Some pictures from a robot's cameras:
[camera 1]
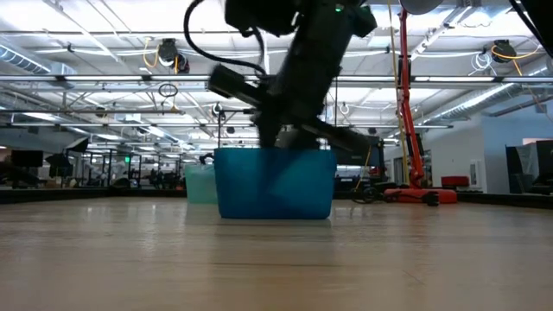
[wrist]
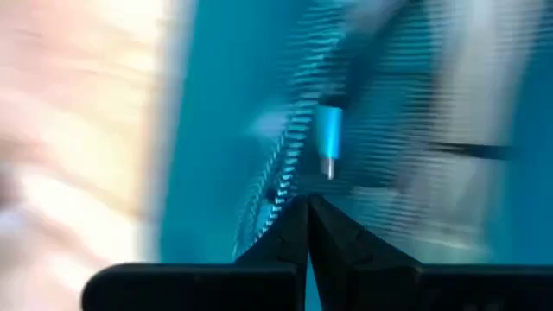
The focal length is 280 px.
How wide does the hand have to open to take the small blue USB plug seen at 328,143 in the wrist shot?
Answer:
Best guess: 0.010 m.
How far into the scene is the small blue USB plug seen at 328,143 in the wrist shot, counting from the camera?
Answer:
0.127 m from the camera.
